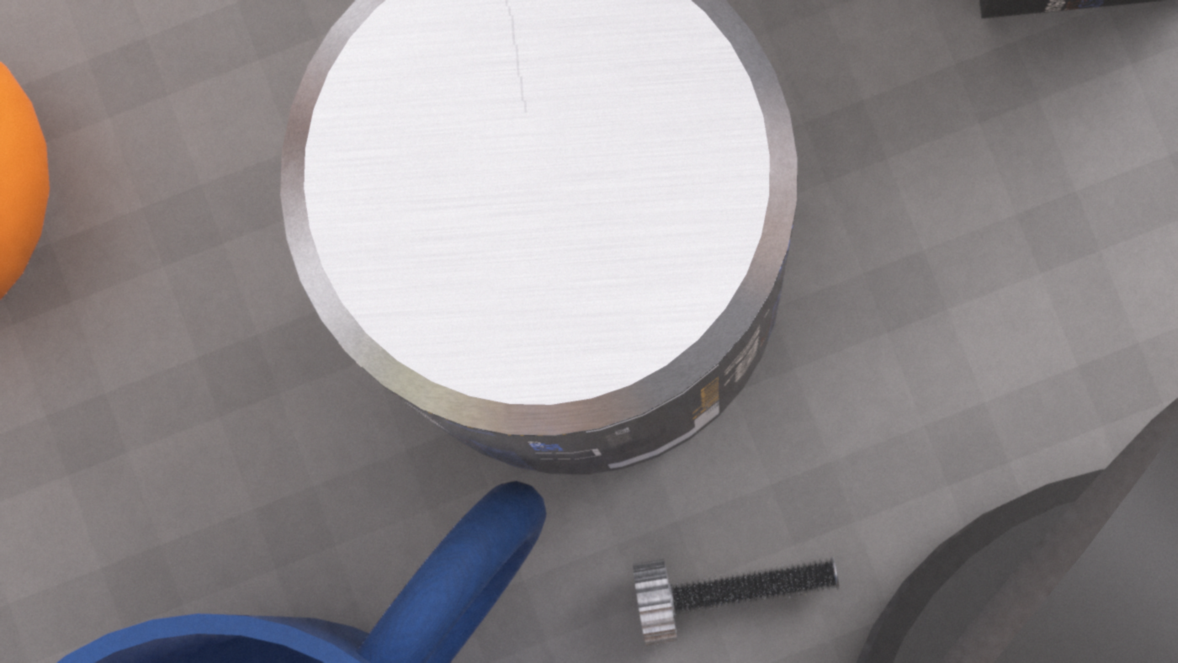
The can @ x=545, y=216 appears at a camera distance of 404 mm.
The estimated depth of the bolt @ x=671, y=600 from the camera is 497 mm.
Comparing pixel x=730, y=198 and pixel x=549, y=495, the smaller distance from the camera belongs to pixel x=730, y=198.
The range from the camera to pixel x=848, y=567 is 507 mm.
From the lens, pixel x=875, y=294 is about 511 mm away.
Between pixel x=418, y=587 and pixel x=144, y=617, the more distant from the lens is pixel x=144, y=617.
